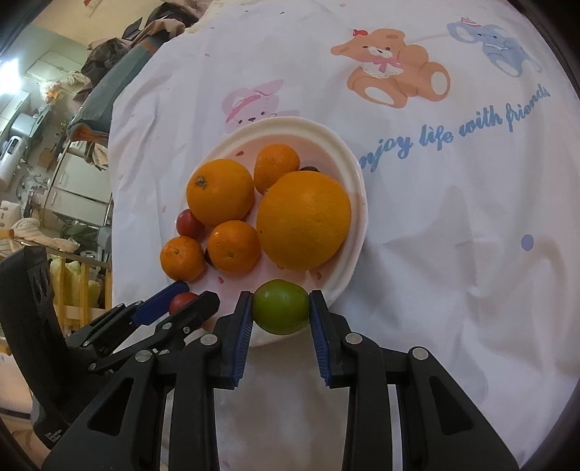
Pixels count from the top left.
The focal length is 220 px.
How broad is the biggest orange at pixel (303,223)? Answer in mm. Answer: 54 mm
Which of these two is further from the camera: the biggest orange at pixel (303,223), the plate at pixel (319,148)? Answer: the plate
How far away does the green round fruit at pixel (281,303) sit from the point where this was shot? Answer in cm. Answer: 10.7 cm
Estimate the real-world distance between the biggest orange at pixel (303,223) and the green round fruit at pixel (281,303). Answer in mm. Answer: 42 mm
